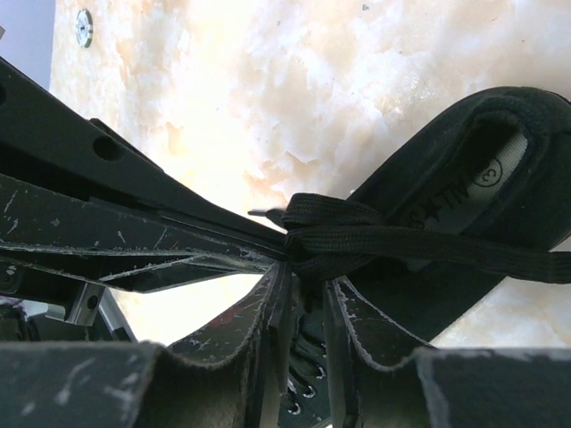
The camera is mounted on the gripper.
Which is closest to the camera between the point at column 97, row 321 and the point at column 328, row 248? The point at column 328, row 248.
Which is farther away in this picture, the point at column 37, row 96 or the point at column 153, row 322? The point at column 153, row 322.
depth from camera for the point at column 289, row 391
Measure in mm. ~198 mm.
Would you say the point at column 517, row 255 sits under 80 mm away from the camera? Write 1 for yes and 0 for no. 0
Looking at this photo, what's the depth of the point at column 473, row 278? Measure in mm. ~131 mm.
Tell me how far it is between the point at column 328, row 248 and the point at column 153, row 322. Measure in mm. ~338 mm.
